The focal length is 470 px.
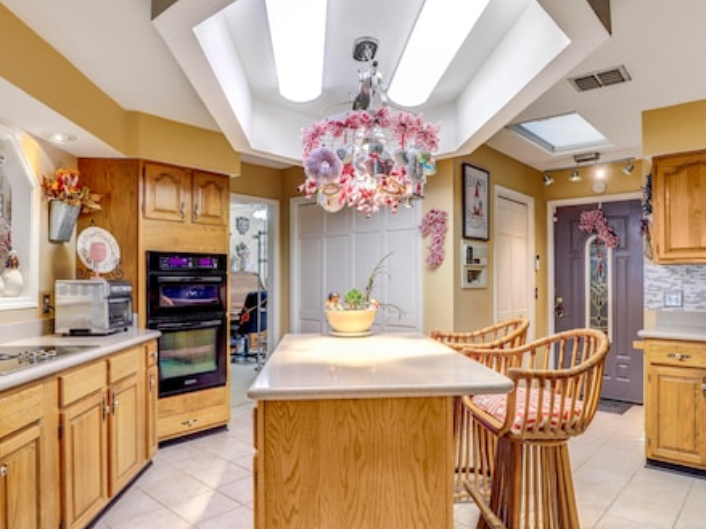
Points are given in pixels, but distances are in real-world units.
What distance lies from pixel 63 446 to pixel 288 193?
3.71m

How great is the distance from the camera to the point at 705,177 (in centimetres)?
323

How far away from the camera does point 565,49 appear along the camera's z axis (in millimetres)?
2098

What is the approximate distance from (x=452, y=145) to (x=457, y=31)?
52.7 inches

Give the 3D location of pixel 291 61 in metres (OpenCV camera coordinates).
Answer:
(-0.35, -1.15, 2.72)

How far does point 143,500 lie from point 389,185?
2243mm

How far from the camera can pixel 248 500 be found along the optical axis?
2.65 m

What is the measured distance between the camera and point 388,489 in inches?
60.6

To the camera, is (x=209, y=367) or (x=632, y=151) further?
(x=632, y=151)

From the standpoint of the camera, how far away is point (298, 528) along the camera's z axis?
1.50 meters

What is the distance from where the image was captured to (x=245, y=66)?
3.09 metres

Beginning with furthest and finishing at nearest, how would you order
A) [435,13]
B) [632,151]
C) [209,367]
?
[632,151], [209,367], [435,13]

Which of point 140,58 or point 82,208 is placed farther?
point 82,208

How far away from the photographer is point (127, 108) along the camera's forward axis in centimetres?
325

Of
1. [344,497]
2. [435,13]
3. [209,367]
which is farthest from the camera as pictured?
[209,367]

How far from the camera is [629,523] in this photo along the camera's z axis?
243cm

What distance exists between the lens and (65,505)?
201 cm

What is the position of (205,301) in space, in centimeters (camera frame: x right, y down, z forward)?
(-120, 30, 376)

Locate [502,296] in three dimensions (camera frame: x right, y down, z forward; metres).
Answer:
(1.50, 0.33, 4.79)

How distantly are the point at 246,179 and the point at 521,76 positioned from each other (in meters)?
3.19

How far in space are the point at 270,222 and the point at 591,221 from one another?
3.45 meters

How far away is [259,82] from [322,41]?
1.01 m

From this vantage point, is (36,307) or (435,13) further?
(36,307)
